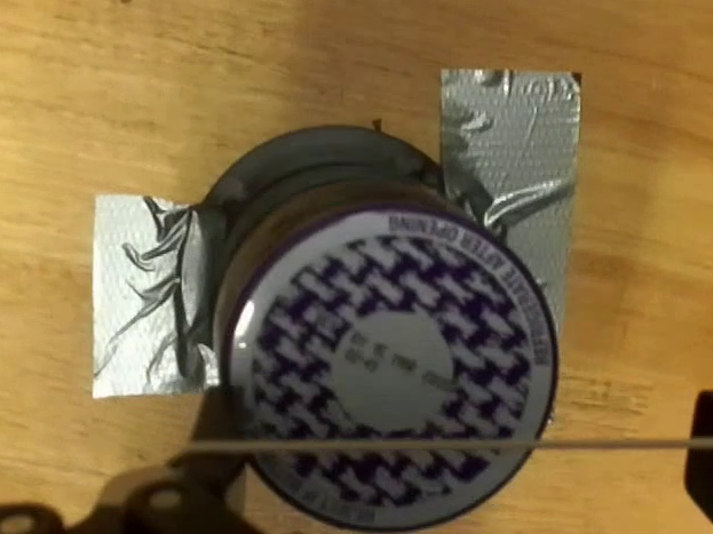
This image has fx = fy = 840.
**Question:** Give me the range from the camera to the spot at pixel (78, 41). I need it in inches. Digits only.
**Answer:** 10.8

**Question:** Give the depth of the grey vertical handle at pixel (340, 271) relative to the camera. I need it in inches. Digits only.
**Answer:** No grey vertical handle in view

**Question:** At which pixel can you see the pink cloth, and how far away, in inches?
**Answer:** Not visible

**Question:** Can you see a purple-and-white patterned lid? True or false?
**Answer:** True

